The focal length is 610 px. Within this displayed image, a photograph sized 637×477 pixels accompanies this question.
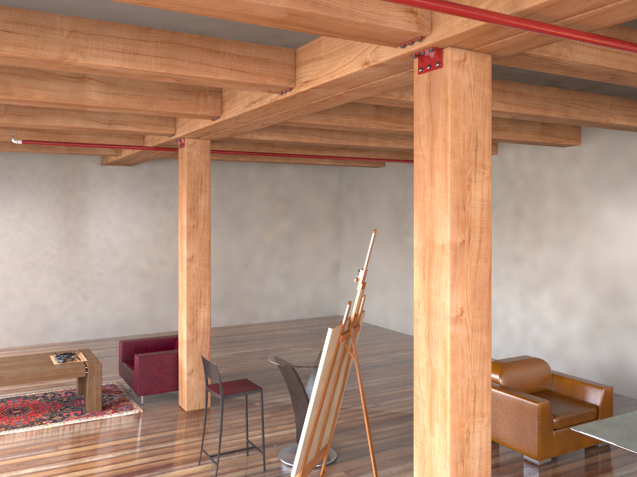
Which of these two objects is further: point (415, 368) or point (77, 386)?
point (77, 386)

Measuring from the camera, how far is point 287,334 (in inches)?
446

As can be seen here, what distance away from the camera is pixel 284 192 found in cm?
1267

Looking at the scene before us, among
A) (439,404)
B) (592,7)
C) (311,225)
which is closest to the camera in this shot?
(592,7)

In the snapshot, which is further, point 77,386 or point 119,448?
point 77,386

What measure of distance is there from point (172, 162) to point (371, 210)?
3977mm

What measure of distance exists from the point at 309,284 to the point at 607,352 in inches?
259

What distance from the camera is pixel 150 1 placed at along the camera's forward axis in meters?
2.51

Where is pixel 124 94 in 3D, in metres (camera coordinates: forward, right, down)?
(5.10, -1.63, -1.21)

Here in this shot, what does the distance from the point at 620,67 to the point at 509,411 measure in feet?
11.0

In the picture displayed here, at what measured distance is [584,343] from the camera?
7.99 m

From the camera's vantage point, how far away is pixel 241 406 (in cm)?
716

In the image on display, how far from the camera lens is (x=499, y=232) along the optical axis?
9.24 meters

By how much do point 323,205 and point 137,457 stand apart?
810cm

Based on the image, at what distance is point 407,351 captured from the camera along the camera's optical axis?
9.92 metres

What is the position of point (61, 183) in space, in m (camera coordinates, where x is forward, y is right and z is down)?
(10.59, -4.43, -0.96)

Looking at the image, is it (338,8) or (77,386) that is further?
(77,386)

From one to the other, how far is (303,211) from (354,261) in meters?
1.50

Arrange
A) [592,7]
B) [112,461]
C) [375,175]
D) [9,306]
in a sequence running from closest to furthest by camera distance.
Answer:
[592,7], [112,461], [9,306], [375,175]

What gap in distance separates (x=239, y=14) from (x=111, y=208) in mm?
9006

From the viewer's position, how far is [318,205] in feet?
42.9

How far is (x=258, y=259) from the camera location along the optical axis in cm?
1245

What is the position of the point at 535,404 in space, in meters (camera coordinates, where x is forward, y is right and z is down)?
(5.46, 1.92, 1.47)
